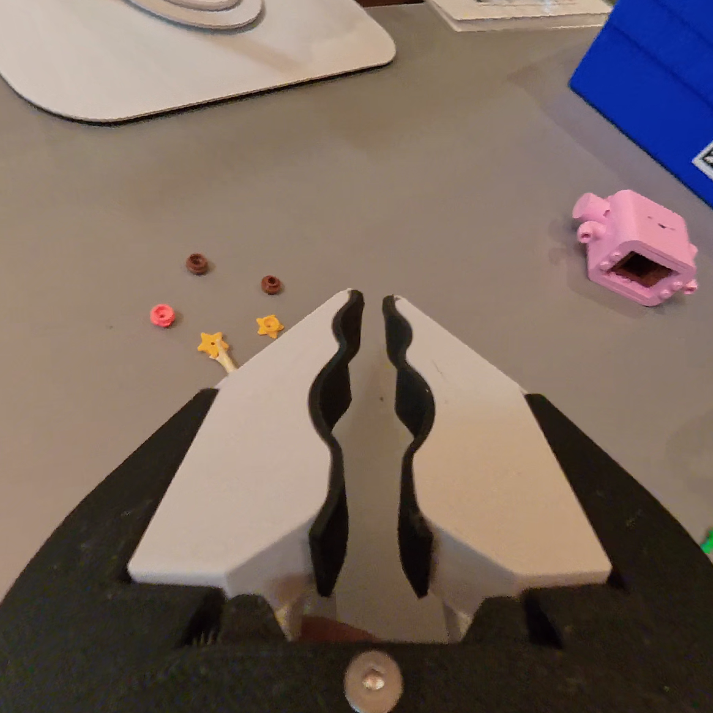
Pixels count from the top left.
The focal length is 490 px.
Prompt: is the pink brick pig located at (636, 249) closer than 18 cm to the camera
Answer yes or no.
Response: no

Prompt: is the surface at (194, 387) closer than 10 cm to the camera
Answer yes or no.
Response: no

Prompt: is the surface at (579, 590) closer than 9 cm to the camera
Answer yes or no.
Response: yes

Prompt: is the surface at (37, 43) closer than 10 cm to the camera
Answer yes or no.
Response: no

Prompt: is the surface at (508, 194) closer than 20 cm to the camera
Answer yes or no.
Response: no

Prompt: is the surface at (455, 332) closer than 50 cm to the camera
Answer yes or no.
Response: yes

